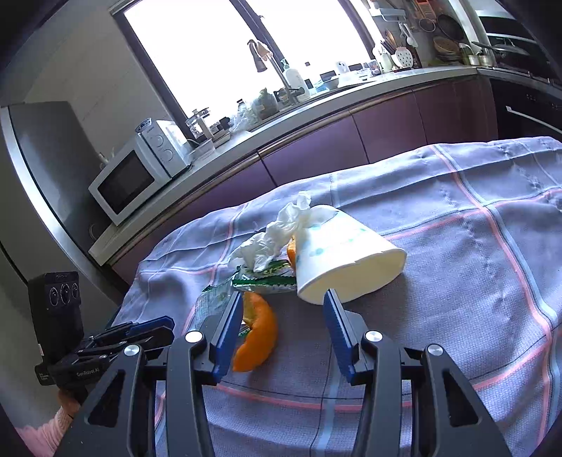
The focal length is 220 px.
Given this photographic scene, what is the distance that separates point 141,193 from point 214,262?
2.280ft

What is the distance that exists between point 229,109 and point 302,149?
72.5cm

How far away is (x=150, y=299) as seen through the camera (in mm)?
322

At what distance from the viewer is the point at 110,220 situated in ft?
2.648

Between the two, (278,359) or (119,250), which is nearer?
(278,359)

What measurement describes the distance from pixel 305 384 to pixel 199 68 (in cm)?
147.4

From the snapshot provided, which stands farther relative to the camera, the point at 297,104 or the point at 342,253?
the point at 297,104

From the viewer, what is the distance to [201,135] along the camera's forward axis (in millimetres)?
945

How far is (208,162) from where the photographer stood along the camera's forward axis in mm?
593

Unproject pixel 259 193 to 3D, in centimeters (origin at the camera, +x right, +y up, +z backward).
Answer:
(-7.2, 16.0, -67.5)

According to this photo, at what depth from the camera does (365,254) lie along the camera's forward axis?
0.134 metres

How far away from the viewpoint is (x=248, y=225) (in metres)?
0.325

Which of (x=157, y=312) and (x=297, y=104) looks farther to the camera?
(x=297, y=104)

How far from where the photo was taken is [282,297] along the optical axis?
0.661 ft

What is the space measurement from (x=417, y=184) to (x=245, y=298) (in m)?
0.229

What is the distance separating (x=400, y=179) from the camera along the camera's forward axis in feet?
0.757

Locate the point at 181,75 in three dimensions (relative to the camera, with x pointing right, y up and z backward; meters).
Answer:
(-0.607, 1.009, -0.894)

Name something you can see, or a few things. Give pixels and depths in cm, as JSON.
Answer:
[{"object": "orange peel", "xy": [260, 334], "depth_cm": 14.8}, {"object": "sink tap", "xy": [258, 58], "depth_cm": 67.1}, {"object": "paper cup", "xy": [344, 260], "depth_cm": 13.4}, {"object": "microwave", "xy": [134, 176], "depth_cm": 70.3}]
